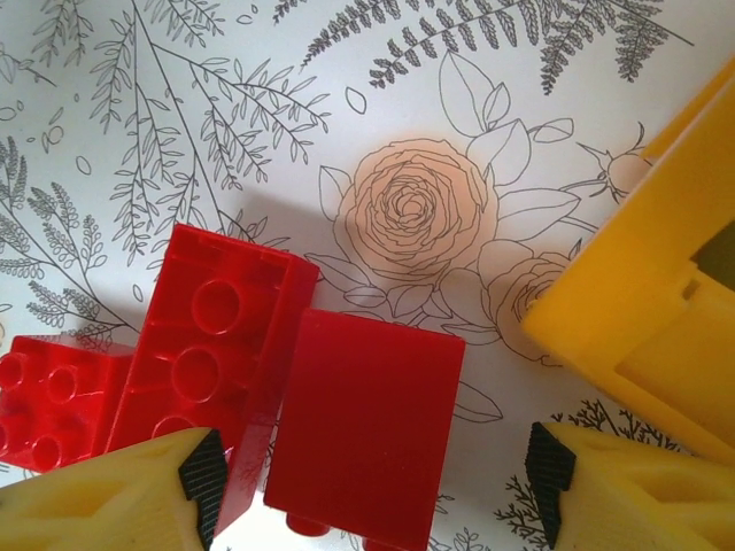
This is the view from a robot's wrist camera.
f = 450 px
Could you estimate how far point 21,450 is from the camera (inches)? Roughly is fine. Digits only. 4
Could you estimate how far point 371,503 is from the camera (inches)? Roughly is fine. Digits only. 3
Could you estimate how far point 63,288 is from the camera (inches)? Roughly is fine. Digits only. 5
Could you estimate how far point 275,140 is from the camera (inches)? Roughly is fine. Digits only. 5
